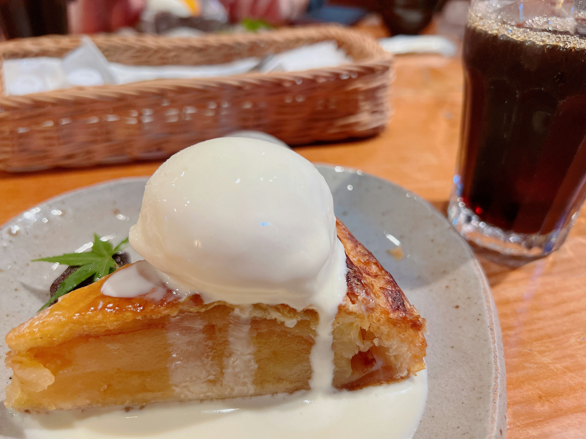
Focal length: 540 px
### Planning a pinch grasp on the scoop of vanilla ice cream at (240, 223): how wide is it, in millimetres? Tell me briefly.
That'd be about 56 millimeters.

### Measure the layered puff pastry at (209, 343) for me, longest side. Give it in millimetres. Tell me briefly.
Somewhere around 122 millimeters.

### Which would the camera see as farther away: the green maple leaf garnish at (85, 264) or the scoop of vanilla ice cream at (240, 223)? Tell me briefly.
the green maple leaf garnish

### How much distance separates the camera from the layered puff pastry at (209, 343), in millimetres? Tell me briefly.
Somewhere near 163 millimeters.

